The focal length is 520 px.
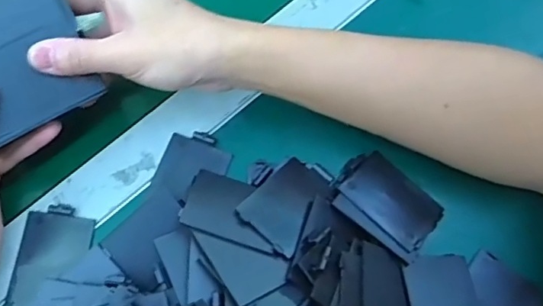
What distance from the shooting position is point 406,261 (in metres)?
0.328

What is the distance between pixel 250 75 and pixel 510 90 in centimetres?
14.7

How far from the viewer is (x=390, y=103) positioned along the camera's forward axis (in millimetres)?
312

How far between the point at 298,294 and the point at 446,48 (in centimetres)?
16.6

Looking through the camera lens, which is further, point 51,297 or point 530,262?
point 530,262

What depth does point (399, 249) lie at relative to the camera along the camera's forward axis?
330 mm

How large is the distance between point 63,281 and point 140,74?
0.134m

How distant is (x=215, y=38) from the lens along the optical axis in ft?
1.001

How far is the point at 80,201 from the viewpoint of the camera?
346 mm

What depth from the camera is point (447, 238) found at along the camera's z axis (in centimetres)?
34.5

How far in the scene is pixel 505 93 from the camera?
29.9 cm

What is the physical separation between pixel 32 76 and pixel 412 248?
0.256m

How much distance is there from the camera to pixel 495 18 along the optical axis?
1.367 feet

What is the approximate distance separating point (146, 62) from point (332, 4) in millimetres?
166

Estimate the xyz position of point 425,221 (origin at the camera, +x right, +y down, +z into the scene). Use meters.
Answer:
(0.101, 0.045, 0.348)

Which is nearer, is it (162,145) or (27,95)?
(27,95)

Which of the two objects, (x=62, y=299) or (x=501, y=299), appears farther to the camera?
(x=501, y=299)

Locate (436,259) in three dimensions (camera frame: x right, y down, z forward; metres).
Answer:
(0.105, 0.068, 0.337)

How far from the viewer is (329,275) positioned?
30.1 cm

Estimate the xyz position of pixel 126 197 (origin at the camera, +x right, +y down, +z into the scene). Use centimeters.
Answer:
(-9.8, 3.0, 34.7)

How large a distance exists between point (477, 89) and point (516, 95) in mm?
21
